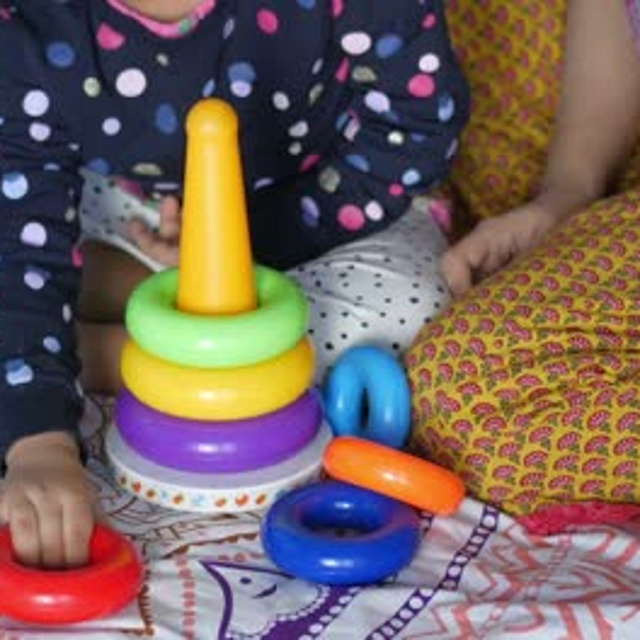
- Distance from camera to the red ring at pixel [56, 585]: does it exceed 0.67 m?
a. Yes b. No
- a
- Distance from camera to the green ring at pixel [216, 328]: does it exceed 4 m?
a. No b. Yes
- a
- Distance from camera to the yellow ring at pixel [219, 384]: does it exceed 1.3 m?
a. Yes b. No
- a
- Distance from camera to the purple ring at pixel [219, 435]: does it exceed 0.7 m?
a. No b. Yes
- b
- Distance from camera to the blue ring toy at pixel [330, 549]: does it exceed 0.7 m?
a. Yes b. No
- a
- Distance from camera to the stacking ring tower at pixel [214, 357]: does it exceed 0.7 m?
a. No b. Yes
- b
